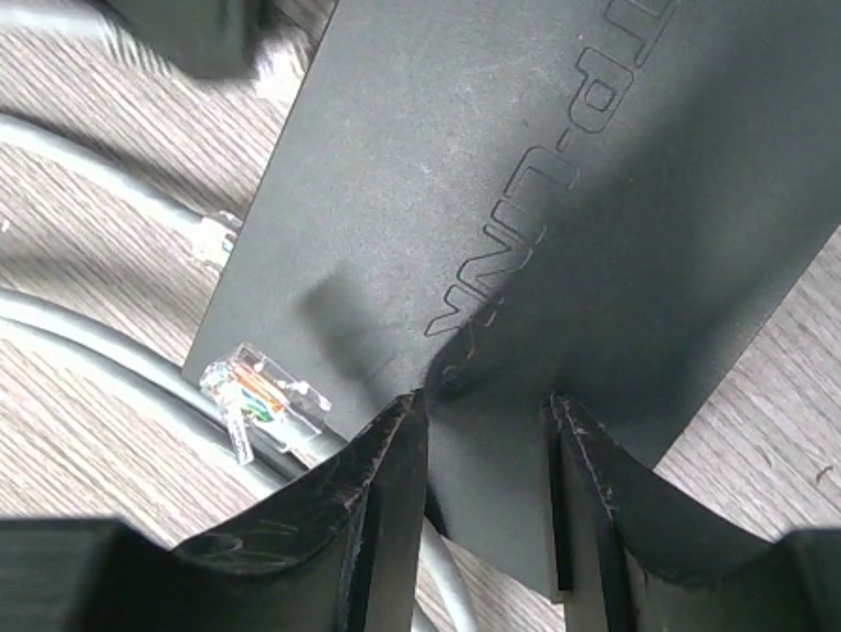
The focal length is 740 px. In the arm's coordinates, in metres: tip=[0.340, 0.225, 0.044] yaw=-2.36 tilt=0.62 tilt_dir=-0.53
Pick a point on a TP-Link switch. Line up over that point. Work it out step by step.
TP-Link switch: at (647, 157)
Spot straight below the gripper: (489, 407)
Offset right in the picture: about 0.030 m
Offset up in the picture: about 0.051 m
Picture right, in the arm's axes = (cos(yaw), sin(yaw)) = (cos(-2.36), sin(-2.36)) = (-0.710, -0.704)
Picture up, in the arm's axes = (-sin(yaw), cos(yaw)) = (0.704, -0.710)
Move = offset right * picture right + offset up * picture up = 0.030 * (-0.710, -0.704) + 0.051 * (0.704, -0.710) = (0.015, -0.057) m
Target = tip + move = (0.340, 0.225) + (0.015, -0.057) = (0.355, 0.168) m
Length of the move = sqrt(0.015^2 + (-0.057)^2) = 0.059 m
Lined up before moving (within 0.02 m)? 0.059 >= 0.02, so no
